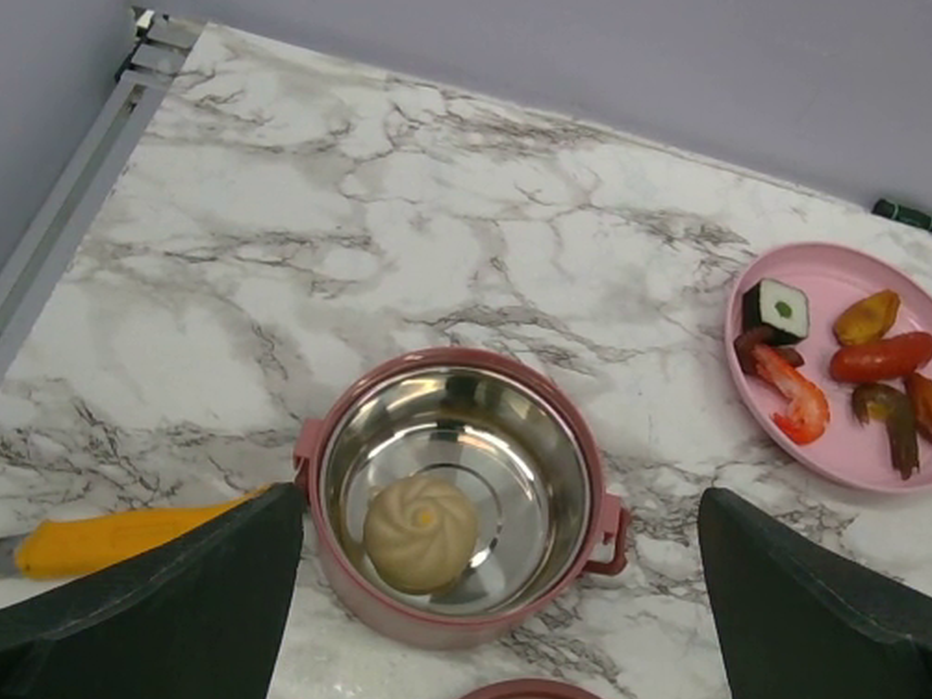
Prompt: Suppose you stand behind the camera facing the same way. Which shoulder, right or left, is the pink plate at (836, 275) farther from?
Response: Left

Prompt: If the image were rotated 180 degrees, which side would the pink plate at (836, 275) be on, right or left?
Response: Left

